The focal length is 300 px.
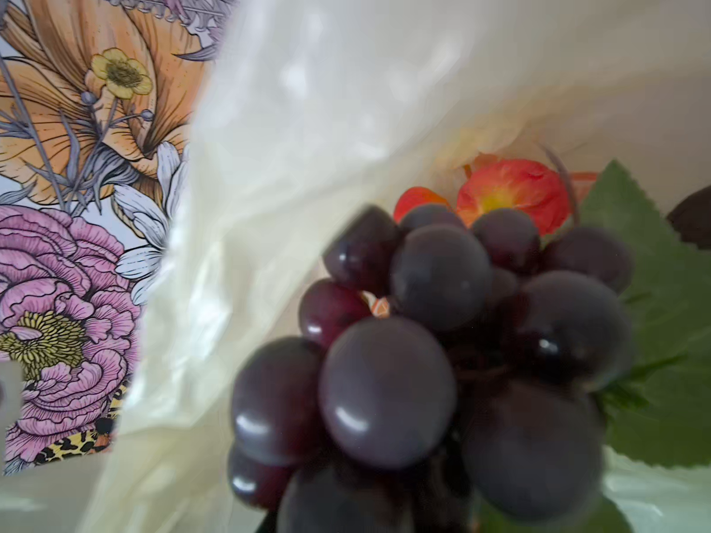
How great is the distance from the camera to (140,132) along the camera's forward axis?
47.3 centimetres

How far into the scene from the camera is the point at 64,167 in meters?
0.429

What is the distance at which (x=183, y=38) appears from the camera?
0.493m

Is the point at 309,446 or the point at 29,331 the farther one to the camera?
the point at 29,331

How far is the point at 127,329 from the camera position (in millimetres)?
489

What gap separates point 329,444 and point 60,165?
0.558m

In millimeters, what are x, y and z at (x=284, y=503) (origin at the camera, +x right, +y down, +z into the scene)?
(-14, 45, 59)

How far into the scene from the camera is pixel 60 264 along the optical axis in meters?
0.437

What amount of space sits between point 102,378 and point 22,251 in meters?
0.199

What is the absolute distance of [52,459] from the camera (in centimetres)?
45.1

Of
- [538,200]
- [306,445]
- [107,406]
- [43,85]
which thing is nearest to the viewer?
[306,445]

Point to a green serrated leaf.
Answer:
[697, 332]

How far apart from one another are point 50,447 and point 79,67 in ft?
1.670

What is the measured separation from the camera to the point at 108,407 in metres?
0.484

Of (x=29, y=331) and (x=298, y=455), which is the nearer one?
(x=298, y=455)

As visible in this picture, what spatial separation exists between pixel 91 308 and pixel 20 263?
0.093 meters

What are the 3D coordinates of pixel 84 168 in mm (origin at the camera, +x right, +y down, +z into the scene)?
(-379, -128, 441)

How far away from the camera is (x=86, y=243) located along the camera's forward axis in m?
0.450
